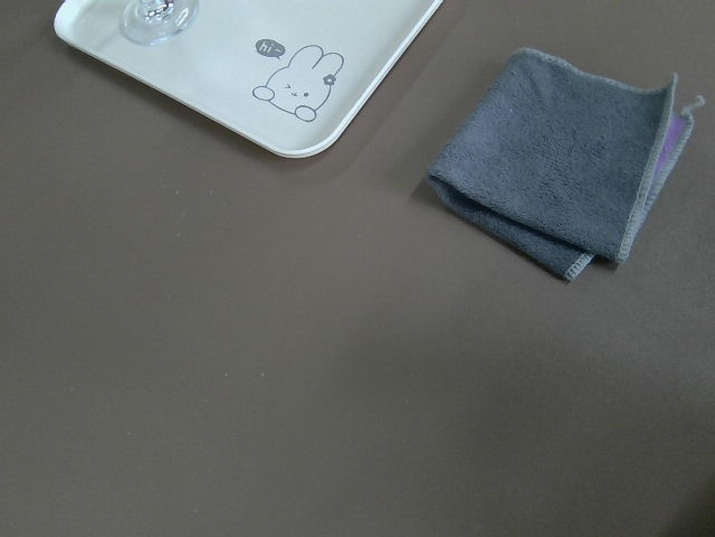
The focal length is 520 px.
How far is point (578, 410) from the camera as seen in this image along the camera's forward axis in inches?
10.87

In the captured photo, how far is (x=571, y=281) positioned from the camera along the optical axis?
30.3cm

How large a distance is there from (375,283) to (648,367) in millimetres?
158

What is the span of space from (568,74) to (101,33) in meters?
0.390

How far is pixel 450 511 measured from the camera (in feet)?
0.880

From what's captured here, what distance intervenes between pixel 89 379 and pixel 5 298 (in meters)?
0.101

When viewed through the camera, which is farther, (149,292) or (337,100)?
(337,100)

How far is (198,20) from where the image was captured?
1.441 ft

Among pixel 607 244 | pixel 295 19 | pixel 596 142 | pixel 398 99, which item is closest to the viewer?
pixel 607 244

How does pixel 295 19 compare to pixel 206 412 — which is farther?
pixel 295 19

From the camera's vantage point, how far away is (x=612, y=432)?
10.60 inches

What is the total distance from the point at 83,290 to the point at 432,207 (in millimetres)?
247

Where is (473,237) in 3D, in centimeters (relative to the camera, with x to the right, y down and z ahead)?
(7.2, -1.8, 32.3)

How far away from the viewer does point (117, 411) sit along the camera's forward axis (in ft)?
1.051

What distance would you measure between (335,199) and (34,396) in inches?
9.24

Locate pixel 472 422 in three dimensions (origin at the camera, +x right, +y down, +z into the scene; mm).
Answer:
(62, 85, 283)

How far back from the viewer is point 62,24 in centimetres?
45.4

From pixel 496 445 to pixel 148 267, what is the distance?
9.91 inches

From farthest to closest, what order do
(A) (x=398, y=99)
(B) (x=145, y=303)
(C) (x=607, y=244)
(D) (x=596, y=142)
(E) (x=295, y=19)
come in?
1. (E) (x=295, y=19)
2. (A) (x=398, y=99)
3. (B) (x=145, y=303)
4. (D) (x=596, y=142)
5. (C) (x=607, y=244)

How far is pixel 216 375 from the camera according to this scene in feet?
1.044

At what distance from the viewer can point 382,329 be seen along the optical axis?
311mm

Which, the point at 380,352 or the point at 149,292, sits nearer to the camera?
the point at 380,352

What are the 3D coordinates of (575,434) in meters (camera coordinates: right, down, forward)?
(0.114, 0.088, 0.272)
